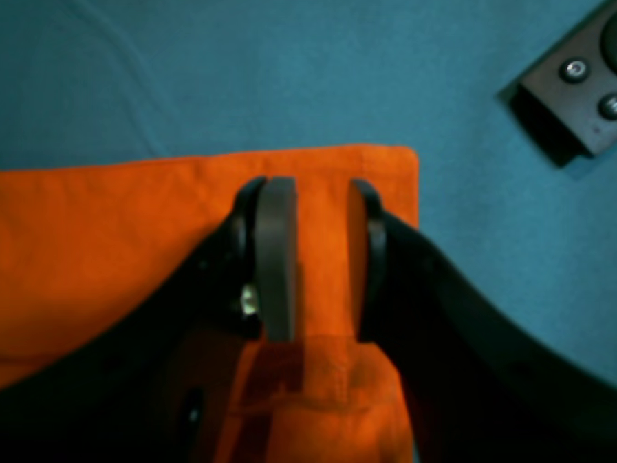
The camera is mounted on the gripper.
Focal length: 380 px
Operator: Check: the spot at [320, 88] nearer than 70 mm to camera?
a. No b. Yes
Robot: a.
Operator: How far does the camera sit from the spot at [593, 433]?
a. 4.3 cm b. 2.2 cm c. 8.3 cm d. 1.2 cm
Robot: a.
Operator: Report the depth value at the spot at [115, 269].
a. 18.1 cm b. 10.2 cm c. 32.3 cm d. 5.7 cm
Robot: a.
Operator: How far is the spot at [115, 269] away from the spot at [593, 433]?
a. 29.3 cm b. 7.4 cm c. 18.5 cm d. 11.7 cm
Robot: c.
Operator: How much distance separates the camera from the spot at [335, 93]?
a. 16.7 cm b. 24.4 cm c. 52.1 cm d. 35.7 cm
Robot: a.
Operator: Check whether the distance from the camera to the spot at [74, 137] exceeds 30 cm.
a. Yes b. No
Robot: b.
